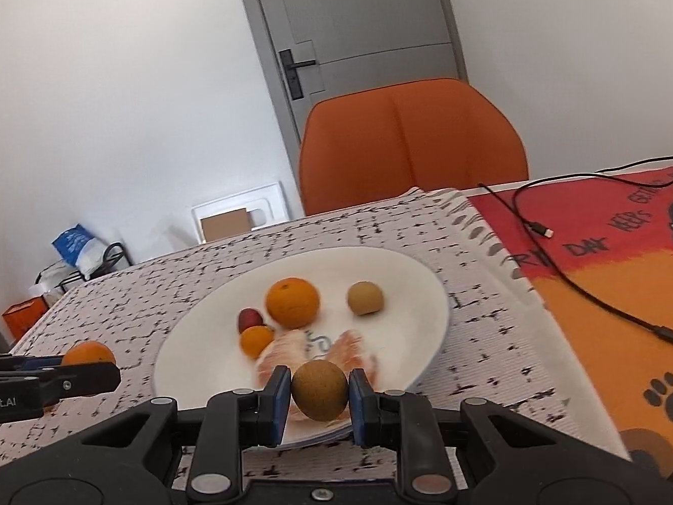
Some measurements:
Q: Does the large orange @ (293, 299) stretch wider than 0.06 metres? Write 1 for yes and 0 for no.
A: 0
Q: How do the red fruit @ (251, 317) and the tan round fruit @ (318, 383) compare, which is closer to the camera? Tell me briefly.
A: The tan round fruit is the nearer one.
Q: Work out how far the white plate is from the camera's viewpoint. Tell me briefly.
A: It's 0.267 metres away.
